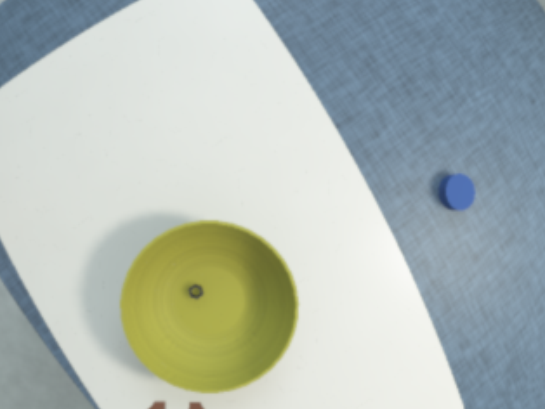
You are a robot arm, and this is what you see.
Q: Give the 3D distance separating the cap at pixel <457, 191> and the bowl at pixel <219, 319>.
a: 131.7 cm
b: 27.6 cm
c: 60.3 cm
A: b: 27.6 cm
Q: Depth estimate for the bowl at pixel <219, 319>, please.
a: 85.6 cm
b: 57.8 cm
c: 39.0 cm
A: c: 39.0 cm
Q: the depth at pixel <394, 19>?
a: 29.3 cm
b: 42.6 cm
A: b: 42.6 cm
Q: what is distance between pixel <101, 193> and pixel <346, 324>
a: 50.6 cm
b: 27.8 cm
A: b: 27.8 cm
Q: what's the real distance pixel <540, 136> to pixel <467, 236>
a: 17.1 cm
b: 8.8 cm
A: a: 17.1 cm
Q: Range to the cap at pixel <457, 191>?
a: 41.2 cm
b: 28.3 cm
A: a: 41.2 cm
